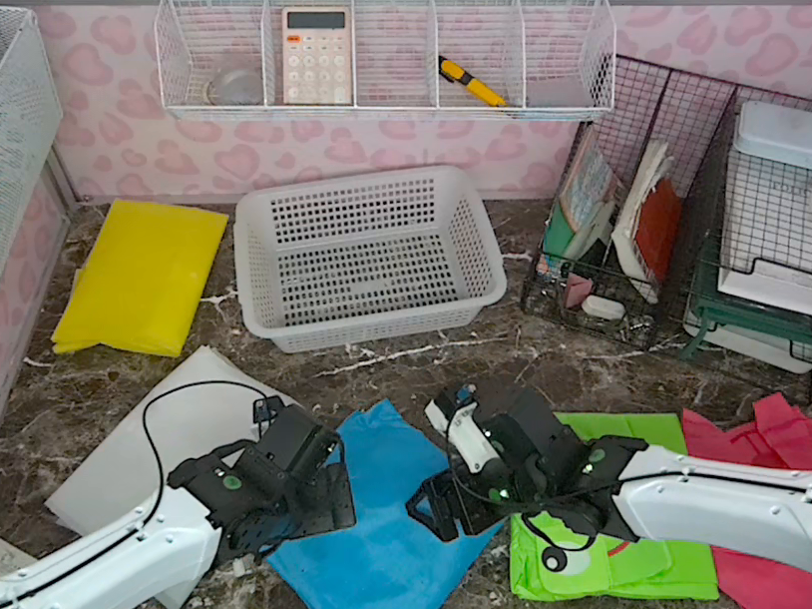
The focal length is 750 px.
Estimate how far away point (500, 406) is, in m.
0.703
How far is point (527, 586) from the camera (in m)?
0.831
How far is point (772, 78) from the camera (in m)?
1.103
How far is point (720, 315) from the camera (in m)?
0.950
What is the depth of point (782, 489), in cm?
51.6
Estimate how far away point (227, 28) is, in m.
0.994
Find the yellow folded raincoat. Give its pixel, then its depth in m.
(142, 281), 1.123 m
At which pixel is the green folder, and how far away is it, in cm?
(561, 237), 112.0 cm
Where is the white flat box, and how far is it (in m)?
(804, 248), 0.890 m
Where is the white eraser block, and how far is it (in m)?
(595, 306), 1.045 m
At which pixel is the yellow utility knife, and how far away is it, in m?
(450, 70), 0.995 m
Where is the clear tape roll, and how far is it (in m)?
(231, 86), 0.940 m
